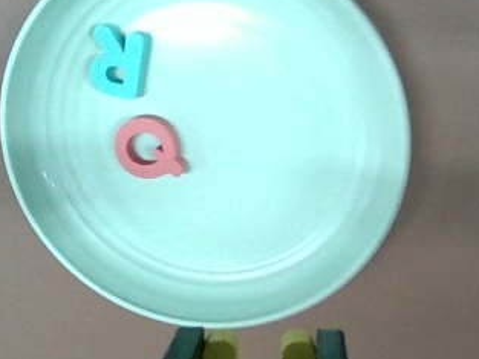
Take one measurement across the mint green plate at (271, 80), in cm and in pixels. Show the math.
Physical size ≈ 19.7 cm
Edges: (0, 129), (407, 129)
Size in pixels = 407 - 0 = 407 px
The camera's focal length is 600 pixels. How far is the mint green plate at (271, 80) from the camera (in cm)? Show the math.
Depth = focal length × physical size / size in pixels = 600 × 19.7 / 407 = 29.0 cm
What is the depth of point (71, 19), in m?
0.284
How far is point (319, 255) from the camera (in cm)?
31.1
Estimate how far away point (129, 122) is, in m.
0.303
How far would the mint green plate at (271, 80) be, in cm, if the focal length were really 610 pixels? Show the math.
Depth = focal length × physical size / size in pixels = 610 × 19.7 / 407 = 29.5 cm
